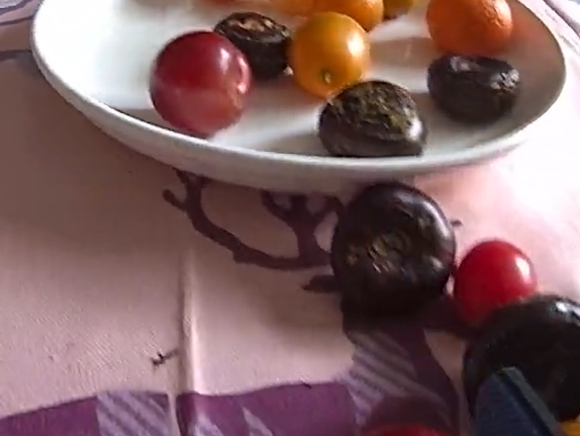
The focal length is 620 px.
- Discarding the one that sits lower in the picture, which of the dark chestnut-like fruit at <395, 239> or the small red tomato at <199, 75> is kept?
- the small red tomato
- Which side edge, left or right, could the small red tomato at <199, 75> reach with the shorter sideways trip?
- left
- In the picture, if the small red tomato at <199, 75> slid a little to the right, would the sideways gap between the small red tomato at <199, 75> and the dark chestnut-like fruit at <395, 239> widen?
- no
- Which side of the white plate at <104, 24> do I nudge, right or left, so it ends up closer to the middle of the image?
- left
